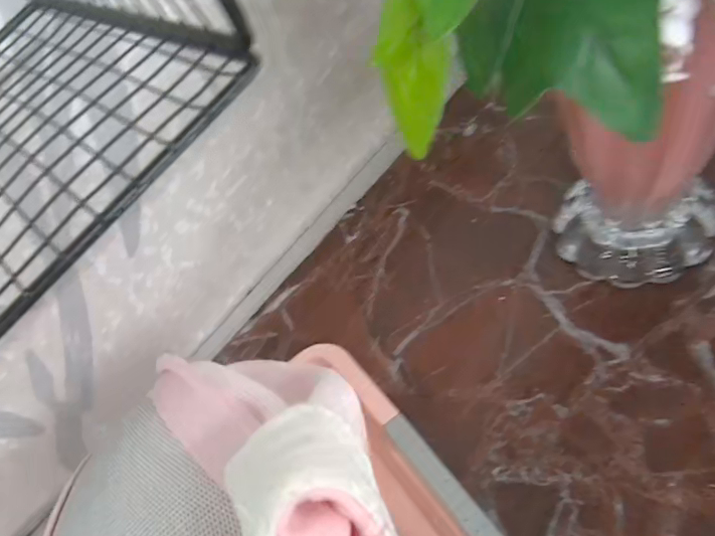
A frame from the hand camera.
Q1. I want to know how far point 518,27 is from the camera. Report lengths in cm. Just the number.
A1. 22.8

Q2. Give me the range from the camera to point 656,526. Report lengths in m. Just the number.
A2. 0.361

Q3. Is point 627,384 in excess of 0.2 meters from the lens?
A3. Yes

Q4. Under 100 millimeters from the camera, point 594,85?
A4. No

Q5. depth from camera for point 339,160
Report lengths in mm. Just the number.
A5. 566

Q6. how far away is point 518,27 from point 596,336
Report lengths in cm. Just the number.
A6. 24.9

